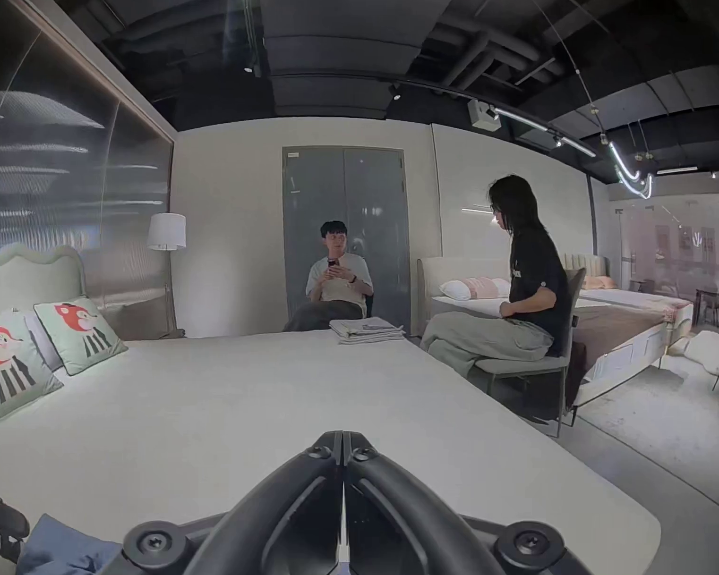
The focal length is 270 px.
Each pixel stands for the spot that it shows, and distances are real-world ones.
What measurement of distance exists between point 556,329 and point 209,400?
1311 millimetres

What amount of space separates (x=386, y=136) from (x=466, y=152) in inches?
44.53

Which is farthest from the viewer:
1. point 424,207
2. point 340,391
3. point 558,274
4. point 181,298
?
point 424,207

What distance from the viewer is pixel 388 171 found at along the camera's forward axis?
120.60 inches

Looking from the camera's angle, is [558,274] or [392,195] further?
[392,195]

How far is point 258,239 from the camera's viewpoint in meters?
2.808

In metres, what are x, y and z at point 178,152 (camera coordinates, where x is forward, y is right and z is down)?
(2.556, -2.167, -1.734)

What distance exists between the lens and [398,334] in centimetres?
117.2

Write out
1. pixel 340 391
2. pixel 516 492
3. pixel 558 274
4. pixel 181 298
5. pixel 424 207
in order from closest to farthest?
pixel 516 492 → pixel 340 391 → pixel 558 274 → pixel 181 298 → pixel 424 207

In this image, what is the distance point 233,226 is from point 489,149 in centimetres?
354.8

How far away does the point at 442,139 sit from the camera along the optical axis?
315.6cm

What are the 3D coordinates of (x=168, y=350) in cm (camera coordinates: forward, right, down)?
(103.1, -90.3, 27.8)

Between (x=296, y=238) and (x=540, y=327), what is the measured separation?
8.251ft

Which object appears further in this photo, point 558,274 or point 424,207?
point 424,207

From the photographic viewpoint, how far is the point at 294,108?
267.5cm

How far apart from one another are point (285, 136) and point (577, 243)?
15.804 ft

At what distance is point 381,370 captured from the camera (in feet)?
2.647

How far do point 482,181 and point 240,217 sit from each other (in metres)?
3.096

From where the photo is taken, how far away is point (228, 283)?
275.0 centimetres

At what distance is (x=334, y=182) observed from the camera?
2.952 meters

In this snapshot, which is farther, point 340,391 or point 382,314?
point 382,314

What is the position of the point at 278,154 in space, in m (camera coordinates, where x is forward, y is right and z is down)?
(2.802, -0.913, -1.567)

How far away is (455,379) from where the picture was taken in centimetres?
70.9
